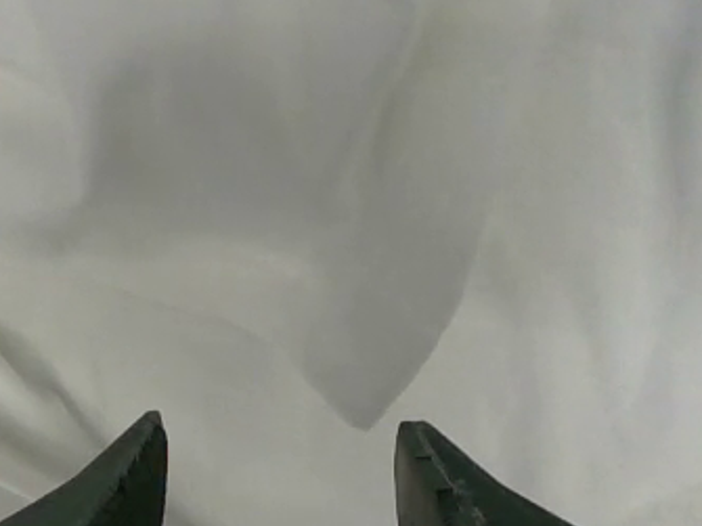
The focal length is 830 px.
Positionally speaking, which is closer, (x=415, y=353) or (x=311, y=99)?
(x=311, y=99)

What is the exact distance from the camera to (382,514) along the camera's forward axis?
0.213 metres

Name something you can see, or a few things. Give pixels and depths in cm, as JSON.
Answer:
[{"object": "white t-shirt", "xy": [577, 139], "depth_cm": 15.4}]

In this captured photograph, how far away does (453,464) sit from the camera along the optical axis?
0.384 ft

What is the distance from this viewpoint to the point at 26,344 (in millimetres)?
223

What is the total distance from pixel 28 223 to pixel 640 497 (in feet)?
0.521

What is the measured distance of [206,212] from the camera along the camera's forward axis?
0.185 m

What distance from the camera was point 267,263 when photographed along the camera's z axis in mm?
186

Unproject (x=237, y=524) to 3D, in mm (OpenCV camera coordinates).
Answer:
(-33, 76, 233)

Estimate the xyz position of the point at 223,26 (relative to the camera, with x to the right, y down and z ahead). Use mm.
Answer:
(-25, -46, 164)

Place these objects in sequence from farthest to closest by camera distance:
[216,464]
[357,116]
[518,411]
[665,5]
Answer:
[216,464], [518,411], [357,116], [665,5]

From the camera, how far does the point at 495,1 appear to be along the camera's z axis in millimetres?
147

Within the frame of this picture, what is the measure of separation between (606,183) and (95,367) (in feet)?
0.459

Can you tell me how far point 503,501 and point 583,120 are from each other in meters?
0.078

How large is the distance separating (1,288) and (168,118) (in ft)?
0.250

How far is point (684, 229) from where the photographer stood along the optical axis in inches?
6.11

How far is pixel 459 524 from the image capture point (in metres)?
0.093

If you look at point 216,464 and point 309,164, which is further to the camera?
point 216,464
